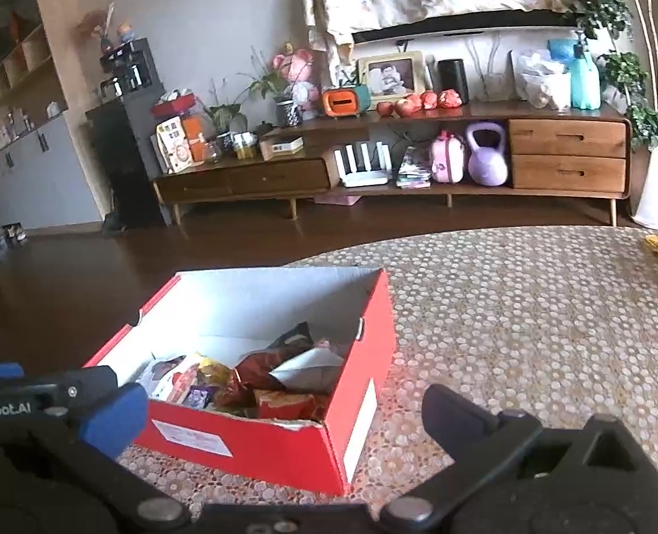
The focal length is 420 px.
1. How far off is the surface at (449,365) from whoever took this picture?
0.45 m
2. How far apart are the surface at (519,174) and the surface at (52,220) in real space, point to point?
3.61 m
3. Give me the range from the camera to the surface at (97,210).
2.84 m
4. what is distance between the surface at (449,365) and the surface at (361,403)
0.14 m
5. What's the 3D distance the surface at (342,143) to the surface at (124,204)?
1.60 m
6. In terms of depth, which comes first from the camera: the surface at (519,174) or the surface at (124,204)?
the surface at (519,174)
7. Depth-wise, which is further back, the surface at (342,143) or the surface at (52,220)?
the surface at (52,220)
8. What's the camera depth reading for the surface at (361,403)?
0.36 m
